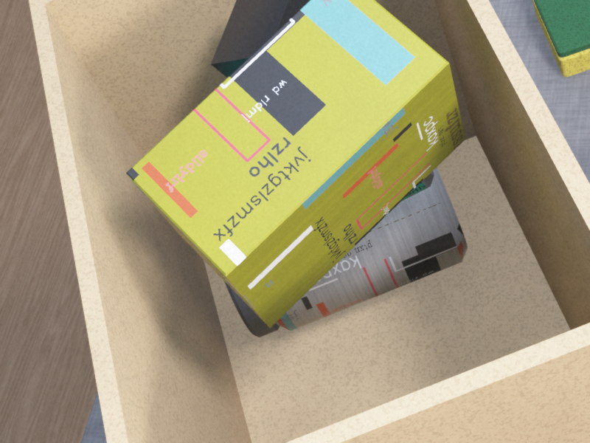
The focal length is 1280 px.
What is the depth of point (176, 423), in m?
0.555
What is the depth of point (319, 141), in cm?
51.8
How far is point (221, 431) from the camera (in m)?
0.642
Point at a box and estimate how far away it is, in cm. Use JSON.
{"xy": [304, 150], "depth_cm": 51.8}
